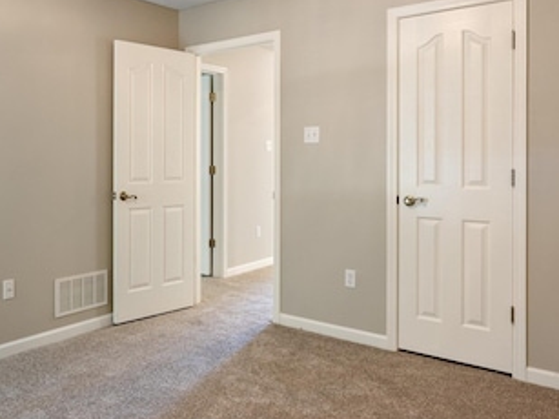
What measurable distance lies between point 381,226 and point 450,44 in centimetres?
118

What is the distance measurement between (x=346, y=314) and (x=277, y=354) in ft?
1.95

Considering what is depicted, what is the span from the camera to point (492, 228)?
125 inches

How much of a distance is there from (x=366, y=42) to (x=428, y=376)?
202 cm

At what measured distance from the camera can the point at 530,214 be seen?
3064 mm

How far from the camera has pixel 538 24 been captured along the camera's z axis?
294 cm

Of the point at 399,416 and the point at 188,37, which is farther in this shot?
the point at 188,37

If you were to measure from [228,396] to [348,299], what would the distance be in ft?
3.98

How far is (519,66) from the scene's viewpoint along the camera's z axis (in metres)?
2.99

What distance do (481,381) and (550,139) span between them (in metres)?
1.34

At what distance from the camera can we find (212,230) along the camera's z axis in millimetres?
5308

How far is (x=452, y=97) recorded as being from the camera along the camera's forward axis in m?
3.20

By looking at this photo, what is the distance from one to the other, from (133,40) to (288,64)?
121cm

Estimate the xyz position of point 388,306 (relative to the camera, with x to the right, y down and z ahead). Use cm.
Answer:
(65, 59, 351)

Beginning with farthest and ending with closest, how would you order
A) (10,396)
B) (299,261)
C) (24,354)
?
1. (299,261)
2. (24,354)
3. (10,396)

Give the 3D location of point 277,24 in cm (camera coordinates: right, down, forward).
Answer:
(-3, -136, 369)

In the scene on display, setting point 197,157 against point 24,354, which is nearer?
point 24,354

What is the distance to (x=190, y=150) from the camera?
161 inches

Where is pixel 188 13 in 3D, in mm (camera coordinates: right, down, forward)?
(-768, -1643, 4086)

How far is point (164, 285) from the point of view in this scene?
4010 millimetres

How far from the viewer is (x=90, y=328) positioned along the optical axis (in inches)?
140

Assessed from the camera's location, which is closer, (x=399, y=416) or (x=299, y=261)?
(x=399, y=416)

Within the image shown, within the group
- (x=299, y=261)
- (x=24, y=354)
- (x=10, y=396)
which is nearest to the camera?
(x=10, y=396)
